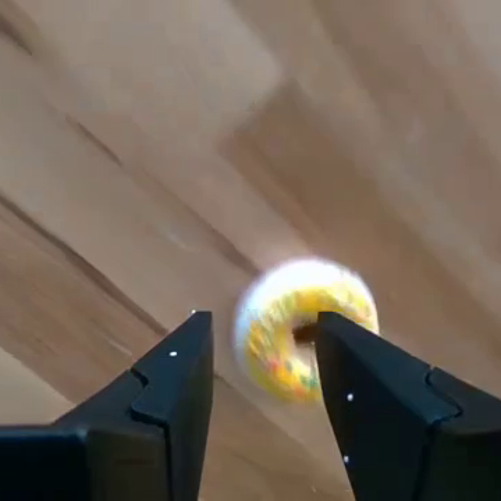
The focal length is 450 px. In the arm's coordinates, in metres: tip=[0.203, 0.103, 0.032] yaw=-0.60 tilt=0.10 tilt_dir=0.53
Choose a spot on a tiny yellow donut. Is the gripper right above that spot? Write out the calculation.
Tiny yellow donut: at (309, 285)
Going straight down, the gripper lands at: (254, 271)
Offset right in the image ≈ 0.016 m
Offset up in the image ≈ -0.001 m
Image right, in the arm's axes = (cos(yaw), sin(yaw)) = (cos(-0.60), sin(-0.60)) = (0.825, -0.565)
Image up, in the arm's axes = (-sin(yaw), cos(yaw)) = (0.565, 0.825)
Move = offset right × image right + offset up × image up = 0.016 × (0.825, -0.565) + (-0.001) × (0.565, 0.825) = (0.013, -0.010) m
Target = tip + move = (0.203, 0.103) + (0.013, -0.010) = (0.216, 0.093) m
Distance to move = √(0.013² + (-0.010)²) = 0.016 m
Lined up (within 0.02 m)? 0.016 < 0.02, so yes
